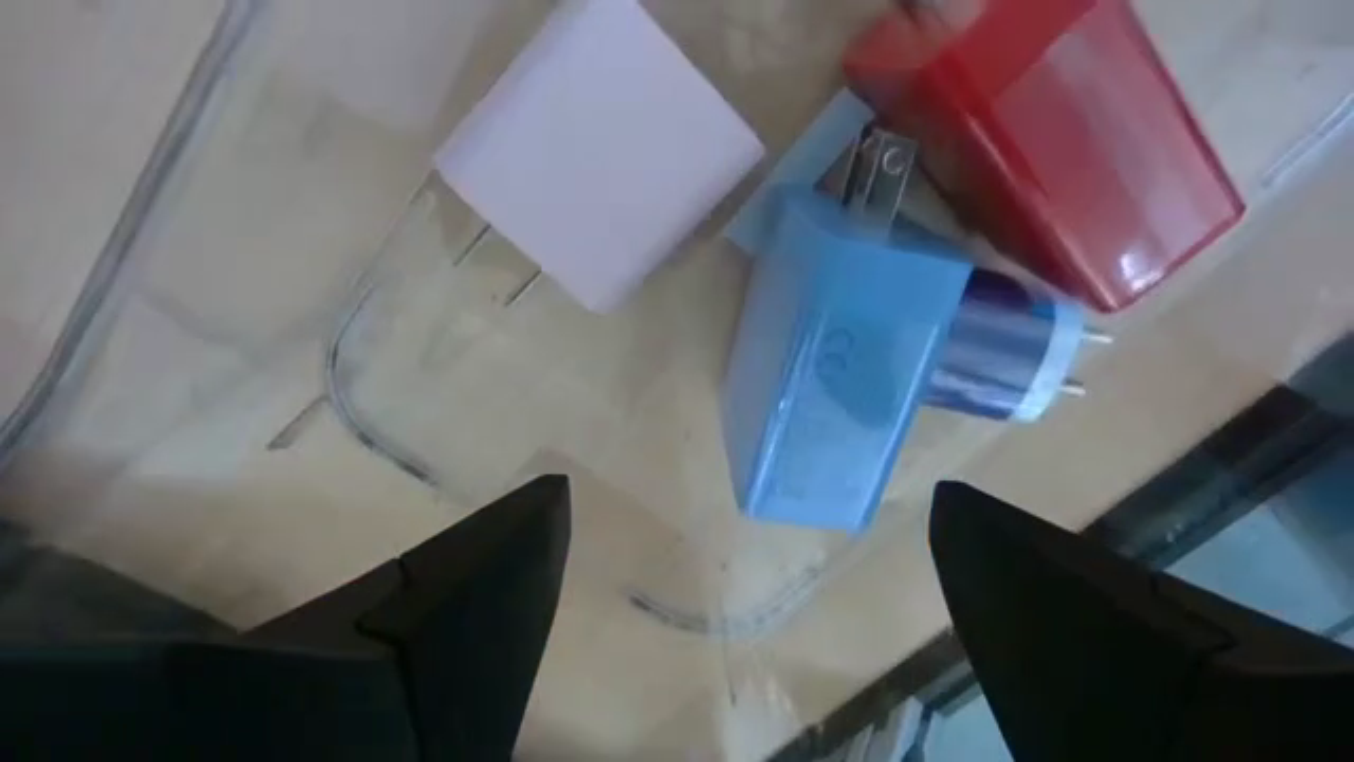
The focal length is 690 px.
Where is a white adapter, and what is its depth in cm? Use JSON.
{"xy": [597, 149], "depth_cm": 11.4}
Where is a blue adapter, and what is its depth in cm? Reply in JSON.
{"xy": [826, 382], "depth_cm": 11.6}
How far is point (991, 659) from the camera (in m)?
0.088
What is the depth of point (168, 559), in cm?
18.4
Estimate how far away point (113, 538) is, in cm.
17.9
